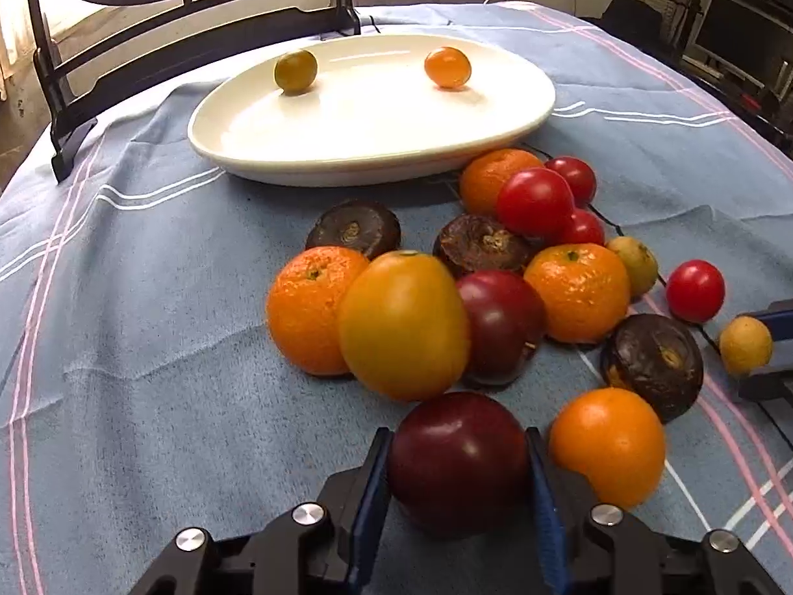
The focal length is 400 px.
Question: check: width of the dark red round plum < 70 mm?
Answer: yes

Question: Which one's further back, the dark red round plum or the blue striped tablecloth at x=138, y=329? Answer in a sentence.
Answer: I think the blue striped tablecloth.

